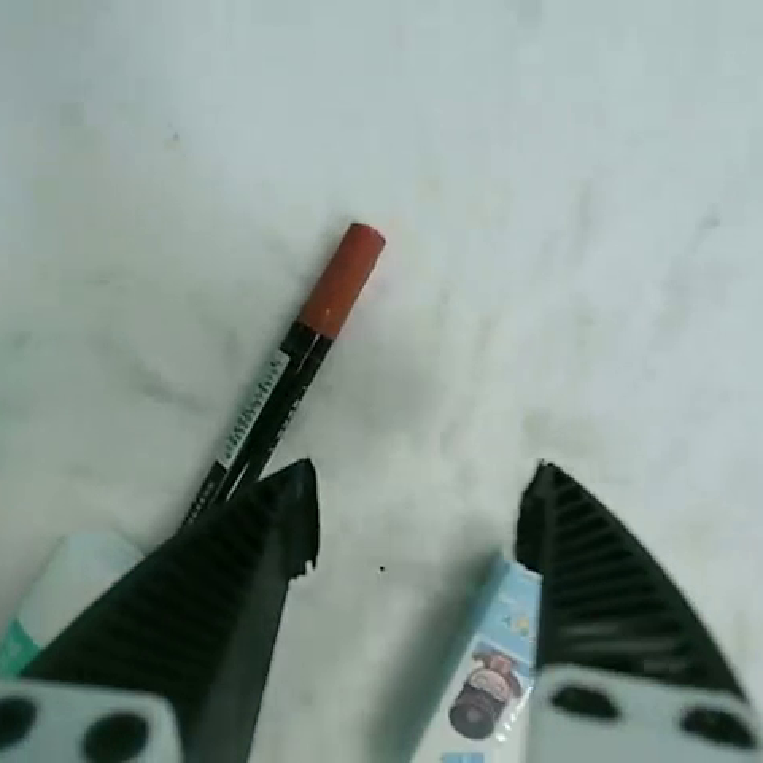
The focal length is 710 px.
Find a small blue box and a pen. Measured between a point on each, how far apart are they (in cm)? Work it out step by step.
Small blue box: pixel (485, 677), depth ~ 14.4 cm
Pen: pixel (291, 364), depth ~ 15.8 cm
Gap across the image ~ 7.5 cm
Depth gap = 15.8 - 14.4 = 1.4 cm
Straight-line distance = sqrt(gap across the image**2 + depth gap**2) = sqrt(7.5**2 + 1.4**2) = 7.6 cm
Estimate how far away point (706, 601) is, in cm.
15.7
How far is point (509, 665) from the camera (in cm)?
14.4
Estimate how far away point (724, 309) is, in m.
0.158
